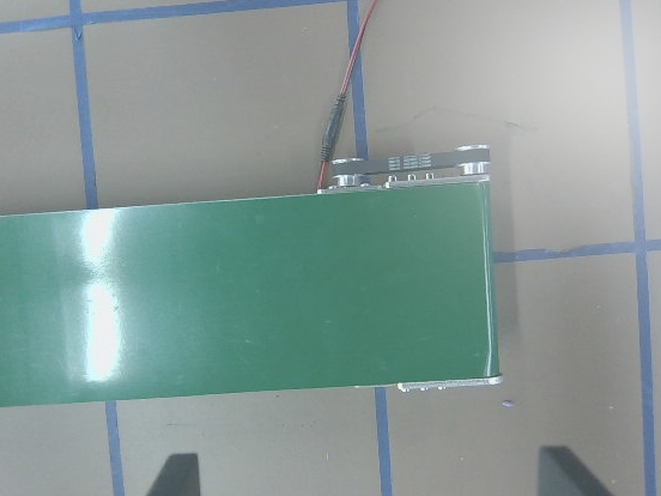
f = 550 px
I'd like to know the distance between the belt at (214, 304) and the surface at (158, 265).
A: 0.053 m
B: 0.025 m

A

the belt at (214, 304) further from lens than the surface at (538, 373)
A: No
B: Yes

A

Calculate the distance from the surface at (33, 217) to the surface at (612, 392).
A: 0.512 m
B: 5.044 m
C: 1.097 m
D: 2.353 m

A

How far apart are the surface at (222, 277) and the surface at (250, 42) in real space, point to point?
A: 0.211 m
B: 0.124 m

A

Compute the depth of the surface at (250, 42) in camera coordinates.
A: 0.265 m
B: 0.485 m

B

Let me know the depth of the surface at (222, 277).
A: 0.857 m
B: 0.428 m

B

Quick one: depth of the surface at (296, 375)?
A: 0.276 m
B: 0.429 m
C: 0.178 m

B

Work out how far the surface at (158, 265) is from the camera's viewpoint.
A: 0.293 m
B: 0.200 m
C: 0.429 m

C

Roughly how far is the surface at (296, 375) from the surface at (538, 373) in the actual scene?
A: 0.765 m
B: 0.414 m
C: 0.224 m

C

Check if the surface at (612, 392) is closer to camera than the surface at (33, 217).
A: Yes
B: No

B

